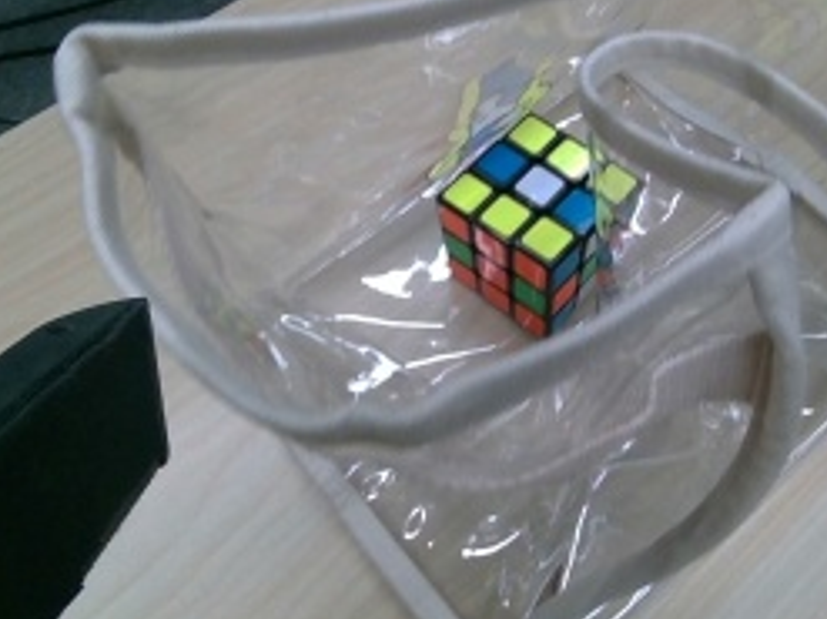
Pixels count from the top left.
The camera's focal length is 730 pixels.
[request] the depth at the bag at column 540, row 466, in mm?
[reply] 284mm
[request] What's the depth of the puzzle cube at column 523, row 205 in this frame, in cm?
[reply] 28.3cm
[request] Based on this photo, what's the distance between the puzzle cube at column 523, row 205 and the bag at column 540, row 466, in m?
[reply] 0.102m
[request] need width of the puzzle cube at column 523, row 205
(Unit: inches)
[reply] 2.6in
